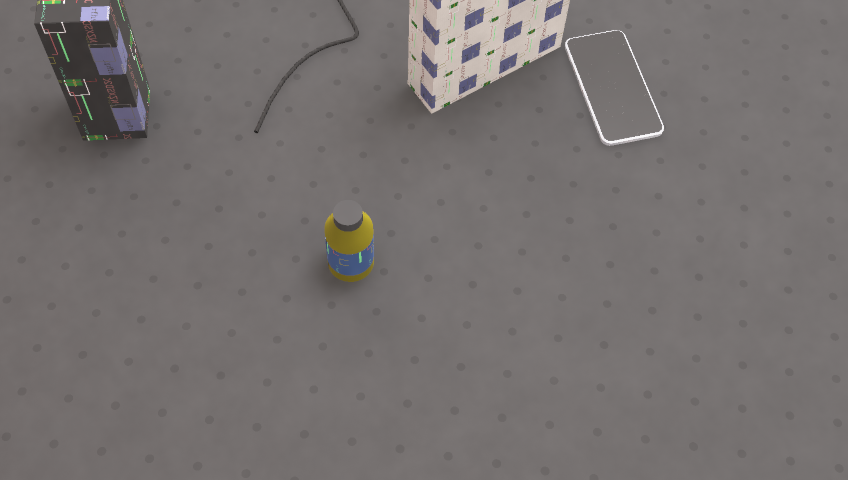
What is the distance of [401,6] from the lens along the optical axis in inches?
55.32

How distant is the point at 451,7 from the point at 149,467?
55.9 centimetres

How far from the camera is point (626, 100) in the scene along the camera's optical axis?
4.373ft

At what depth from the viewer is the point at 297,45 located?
1.371m

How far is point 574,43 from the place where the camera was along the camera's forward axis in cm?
137.3

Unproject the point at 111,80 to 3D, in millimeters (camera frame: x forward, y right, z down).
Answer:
(1201, -334, -170)

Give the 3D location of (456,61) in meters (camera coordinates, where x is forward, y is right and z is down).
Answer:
(1.266, 0.037, -0.201)

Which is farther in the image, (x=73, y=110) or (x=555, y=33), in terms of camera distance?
(x=555, y=33)

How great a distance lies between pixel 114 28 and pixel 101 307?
29.2 cm

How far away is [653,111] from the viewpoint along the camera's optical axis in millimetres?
1326

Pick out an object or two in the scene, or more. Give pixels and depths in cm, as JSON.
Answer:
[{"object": "bottle", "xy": [349, 242], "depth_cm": 114.7}]

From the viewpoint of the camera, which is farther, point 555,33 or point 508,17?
point 555,33

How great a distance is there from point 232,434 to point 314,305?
163 mm

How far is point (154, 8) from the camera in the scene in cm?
139.3

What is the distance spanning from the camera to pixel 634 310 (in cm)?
120.7

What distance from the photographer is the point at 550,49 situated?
137.0cm

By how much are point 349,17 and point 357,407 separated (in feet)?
1.666

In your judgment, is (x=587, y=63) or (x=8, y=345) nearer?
(x=8, y=345)
